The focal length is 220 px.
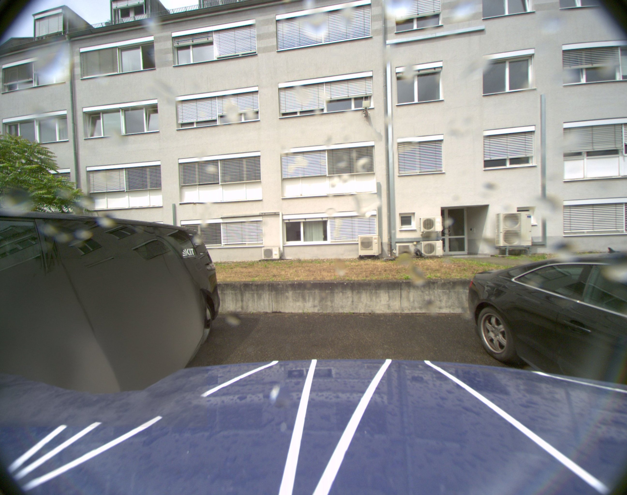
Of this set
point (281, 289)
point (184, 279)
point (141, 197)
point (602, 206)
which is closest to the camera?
point (184, 279)

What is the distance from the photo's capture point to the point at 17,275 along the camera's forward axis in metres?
1.59

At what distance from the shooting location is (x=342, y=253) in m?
9.97

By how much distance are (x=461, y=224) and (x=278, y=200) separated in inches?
376

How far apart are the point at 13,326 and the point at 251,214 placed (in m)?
9.30

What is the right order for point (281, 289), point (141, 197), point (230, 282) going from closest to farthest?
point (281, 289)
point (230, 282)
point (141, 197)

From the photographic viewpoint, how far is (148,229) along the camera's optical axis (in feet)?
36.9

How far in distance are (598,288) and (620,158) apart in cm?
1240

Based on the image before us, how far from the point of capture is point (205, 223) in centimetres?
1072

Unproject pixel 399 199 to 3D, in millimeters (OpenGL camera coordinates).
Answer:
(3680, 2197, -9520)

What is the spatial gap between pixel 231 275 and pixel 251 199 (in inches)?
184

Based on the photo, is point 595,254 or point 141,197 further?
point 141,197

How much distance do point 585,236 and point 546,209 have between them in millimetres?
1940

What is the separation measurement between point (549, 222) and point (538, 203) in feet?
2.94

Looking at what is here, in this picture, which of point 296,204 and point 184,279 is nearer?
point 184,279

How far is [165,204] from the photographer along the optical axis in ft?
36.1

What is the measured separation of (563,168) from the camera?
871cm

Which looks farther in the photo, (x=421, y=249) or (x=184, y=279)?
(x=421, y=249)

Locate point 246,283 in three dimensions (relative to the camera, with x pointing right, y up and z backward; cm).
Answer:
(-180, -87, -576)

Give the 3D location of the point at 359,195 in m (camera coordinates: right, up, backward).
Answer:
(2.02, 2.42, -9.84)

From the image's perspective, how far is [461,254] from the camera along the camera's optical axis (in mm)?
10850

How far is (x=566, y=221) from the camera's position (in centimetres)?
882

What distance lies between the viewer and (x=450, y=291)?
14.0 ft
